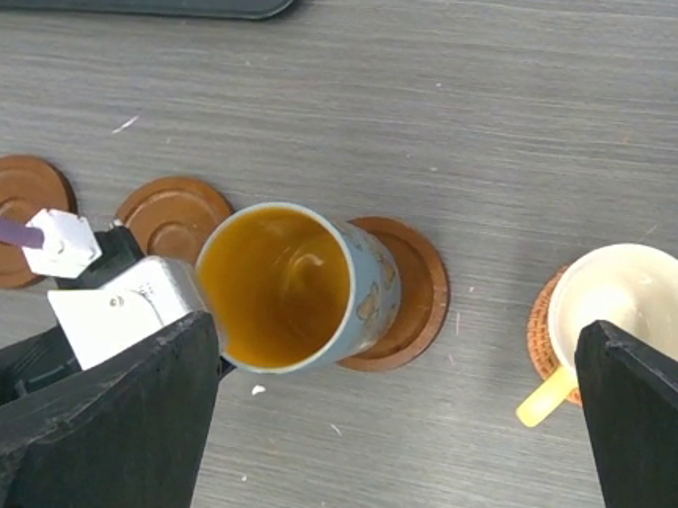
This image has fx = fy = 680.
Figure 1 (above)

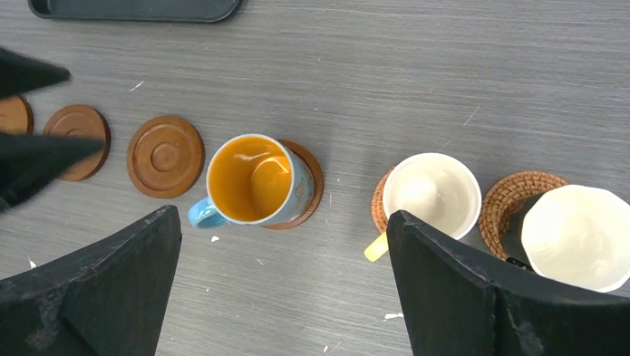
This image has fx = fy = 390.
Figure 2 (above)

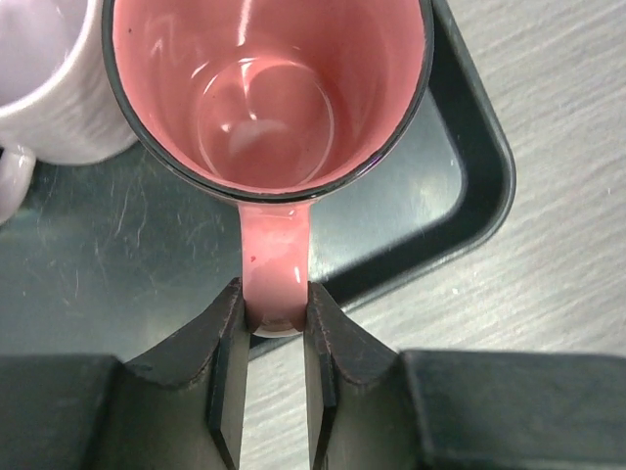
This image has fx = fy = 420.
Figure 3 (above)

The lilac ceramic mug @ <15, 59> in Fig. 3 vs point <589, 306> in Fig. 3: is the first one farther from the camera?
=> no
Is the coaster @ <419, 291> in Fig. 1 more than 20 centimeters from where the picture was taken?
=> yes
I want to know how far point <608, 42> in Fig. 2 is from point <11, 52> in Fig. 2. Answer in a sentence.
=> That's roughly 57.3 centimeters.
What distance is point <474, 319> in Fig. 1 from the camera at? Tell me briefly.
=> Somewhere near 46.6 centimeters.
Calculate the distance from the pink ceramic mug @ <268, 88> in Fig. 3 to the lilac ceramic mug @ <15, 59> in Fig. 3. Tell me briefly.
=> Around 14.6 centimeters.
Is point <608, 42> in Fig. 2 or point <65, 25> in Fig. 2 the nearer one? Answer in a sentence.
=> Point <608, 42> in Fig. 2 is in front.
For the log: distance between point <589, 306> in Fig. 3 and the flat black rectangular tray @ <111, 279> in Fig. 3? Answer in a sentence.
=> My estimate is 27.2 centimeters.
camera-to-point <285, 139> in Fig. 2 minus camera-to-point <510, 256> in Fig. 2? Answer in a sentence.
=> Point <285, 139> in Fig. 2 sits 10.0 centimeters further back.
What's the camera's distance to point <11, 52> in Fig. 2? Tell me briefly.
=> Maybe 28.0 centimeters.
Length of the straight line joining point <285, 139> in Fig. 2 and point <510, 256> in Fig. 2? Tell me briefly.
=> Looks like 27.4 centimeters.
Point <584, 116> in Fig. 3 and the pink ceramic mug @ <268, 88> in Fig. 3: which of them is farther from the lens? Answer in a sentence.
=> Point <584, 116> in Fig. 3 is deeper.
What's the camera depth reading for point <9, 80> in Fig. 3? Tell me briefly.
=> Roughly 20.3 centimeters from the viewpoint.
